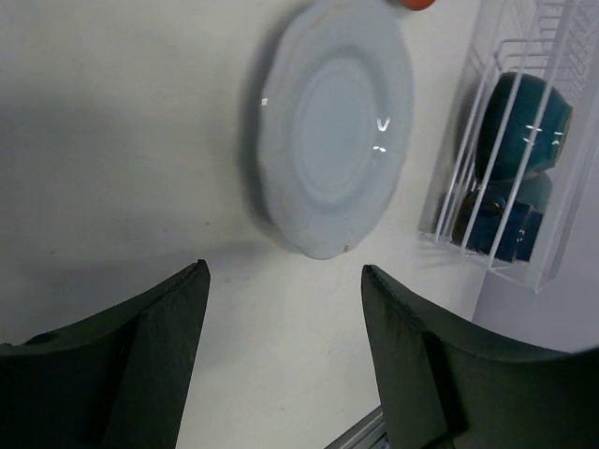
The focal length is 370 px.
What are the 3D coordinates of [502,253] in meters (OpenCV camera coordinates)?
(0.209, 0.028, 0.372)

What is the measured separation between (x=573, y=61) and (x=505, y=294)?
44.9 cm

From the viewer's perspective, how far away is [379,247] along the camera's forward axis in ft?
1.06

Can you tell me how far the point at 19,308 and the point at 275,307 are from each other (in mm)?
137

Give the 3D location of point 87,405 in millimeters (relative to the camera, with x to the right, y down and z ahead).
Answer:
(-39, 33, 66)

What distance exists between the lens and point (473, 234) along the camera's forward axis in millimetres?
384

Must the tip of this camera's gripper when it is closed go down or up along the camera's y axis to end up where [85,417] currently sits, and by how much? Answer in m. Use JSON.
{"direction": "down", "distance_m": 0.017}

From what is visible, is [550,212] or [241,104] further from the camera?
[550,212]

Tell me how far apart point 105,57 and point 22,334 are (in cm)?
10.0

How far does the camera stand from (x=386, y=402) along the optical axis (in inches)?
4.39

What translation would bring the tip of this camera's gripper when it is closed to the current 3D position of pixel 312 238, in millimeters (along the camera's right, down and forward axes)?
(14, -11, 62)

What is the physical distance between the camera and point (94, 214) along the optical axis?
0.14m

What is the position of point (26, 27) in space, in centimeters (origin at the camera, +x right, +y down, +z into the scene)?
(-8.0, -5.9, 10.7)

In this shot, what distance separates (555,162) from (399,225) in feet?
0.59

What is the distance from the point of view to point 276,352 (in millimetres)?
246

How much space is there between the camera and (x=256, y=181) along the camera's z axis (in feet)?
0.63

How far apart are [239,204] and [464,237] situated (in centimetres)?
27.2

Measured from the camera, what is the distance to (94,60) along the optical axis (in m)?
0.12

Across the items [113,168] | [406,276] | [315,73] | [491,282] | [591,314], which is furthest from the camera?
[491,282]

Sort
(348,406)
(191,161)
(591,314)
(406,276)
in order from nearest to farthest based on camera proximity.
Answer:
(191,161), (348,406), (406,276), (591,314)

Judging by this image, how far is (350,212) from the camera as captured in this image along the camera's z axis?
0.807 ft

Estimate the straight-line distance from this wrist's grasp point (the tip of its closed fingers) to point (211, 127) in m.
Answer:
0.07

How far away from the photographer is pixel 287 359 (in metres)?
0.26

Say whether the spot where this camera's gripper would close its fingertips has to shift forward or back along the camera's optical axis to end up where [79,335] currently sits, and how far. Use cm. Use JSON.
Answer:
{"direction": "back", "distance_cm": 7.3}

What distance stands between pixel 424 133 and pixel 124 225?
0.28 m

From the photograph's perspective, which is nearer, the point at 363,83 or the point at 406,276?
the point at 363,83

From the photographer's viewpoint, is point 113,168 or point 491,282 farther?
point 491,282
